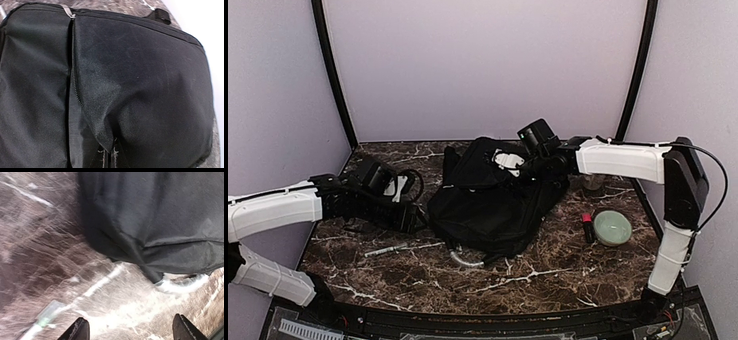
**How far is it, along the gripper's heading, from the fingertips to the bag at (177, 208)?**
Approx. 3.7 inches.

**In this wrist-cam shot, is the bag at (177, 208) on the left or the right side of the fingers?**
Right.

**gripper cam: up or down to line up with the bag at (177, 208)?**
Up.

